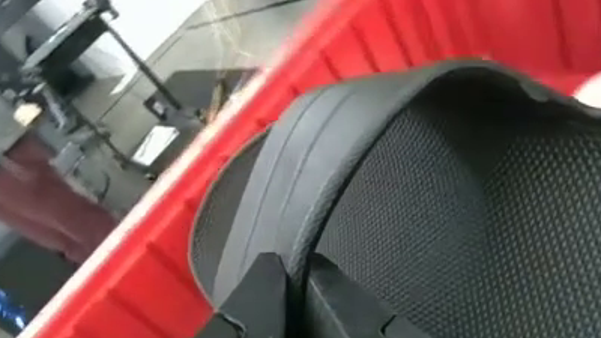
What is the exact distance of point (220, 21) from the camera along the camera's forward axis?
4.469 meters

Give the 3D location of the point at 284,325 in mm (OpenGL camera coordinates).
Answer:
(-2, -23, -70)

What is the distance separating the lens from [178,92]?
363.0 cm

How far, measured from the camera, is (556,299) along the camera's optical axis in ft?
0.447

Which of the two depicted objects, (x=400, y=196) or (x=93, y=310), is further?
(x=93, y=310)

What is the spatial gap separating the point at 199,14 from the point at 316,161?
4994mm

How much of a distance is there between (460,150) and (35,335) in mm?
216

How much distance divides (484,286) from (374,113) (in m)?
0.074

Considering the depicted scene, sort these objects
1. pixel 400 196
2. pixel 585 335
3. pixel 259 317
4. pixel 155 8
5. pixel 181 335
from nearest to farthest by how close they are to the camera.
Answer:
pixel 259 317 < pixel 585 335 < pixel 400 196 < pixel 181 335 < pixel 155 8

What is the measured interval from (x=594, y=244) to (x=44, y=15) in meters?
3.377

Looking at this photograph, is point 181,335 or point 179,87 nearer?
point 181,335

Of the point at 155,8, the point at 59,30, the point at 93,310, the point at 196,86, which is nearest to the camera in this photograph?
the point at 93,310

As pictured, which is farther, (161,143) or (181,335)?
(161,143)

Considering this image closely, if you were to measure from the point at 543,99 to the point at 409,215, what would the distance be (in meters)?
0.048

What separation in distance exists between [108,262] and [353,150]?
193mm

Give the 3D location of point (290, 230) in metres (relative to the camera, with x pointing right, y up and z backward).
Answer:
(-0.002, -0.013, -0.102)

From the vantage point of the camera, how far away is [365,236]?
15.6 centimetres

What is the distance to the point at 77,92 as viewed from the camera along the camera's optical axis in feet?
11.889

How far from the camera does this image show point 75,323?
23.4cm

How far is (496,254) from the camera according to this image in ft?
0.479

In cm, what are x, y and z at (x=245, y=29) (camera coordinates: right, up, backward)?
(-45.5, 112.9, -396.8)

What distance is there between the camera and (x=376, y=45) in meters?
0.352

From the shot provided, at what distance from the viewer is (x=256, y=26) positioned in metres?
3.872
